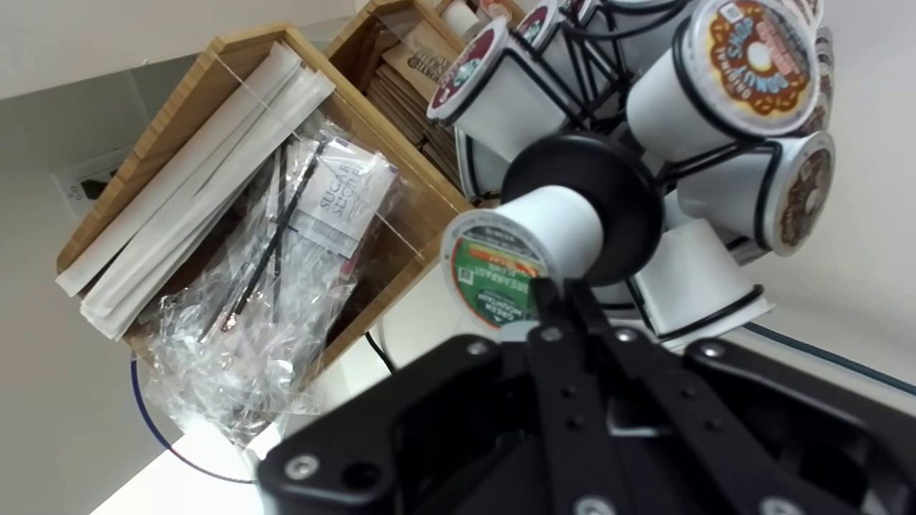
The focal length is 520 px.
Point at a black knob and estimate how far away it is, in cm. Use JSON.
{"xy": [619, 187], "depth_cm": 19.1}
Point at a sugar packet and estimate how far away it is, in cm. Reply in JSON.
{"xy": [343, 193], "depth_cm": 31.5}
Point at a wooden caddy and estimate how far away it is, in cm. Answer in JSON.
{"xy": [433, 204], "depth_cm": 31.6}
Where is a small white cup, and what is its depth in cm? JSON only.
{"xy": [526, 251], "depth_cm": 16.5}
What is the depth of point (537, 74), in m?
0.208
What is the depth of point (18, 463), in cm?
76.9
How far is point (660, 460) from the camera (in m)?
0.090
